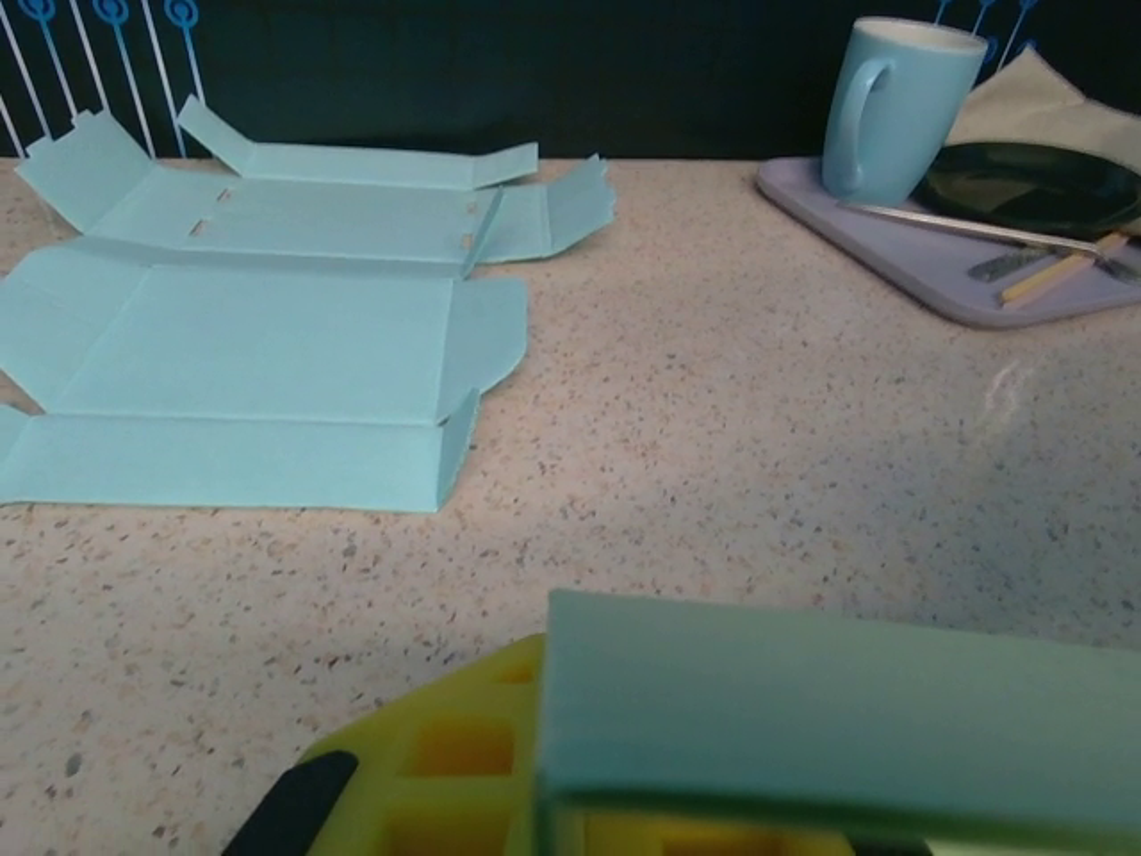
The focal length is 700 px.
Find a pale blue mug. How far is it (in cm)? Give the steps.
Position in the image: (901, 107)
Edge pixels: (832, 95), (949, 129)
Size in pixels = √((949 - 832)² + (129 - 95)²) = 122 px
Actual size ≈ 7.8 cm
Distance from the camera = focal length · actual size / size in pixels = 700 · 7.8 / 122 = 44.8 cm
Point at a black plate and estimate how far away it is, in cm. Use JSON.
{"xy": [1034, 179], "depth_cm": 49.5}
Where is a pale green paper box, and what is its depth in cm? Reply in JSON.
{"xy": [838, 723], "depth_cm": 5.1}
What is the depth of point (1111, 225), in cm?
45.1
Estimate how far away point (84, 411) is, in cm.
25.1
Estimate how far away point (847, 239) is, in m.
0.421
